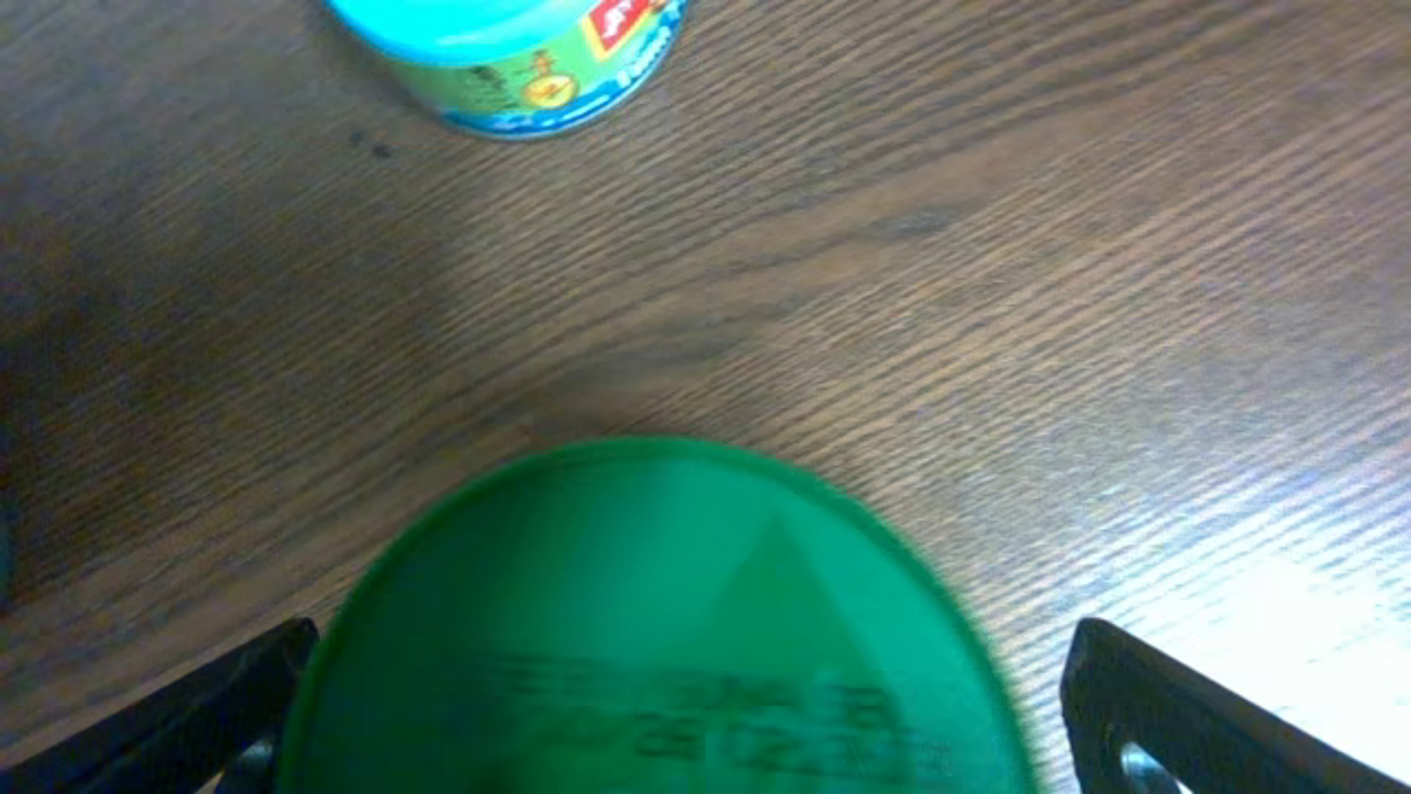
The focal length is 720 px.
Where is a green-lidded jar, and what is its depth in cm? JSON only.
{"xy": [649, 620], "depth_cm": 6.0}
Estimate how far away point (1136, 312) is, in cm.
13.8
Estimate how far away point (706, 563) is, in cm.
6.0
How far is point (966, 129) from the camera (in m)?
0.148
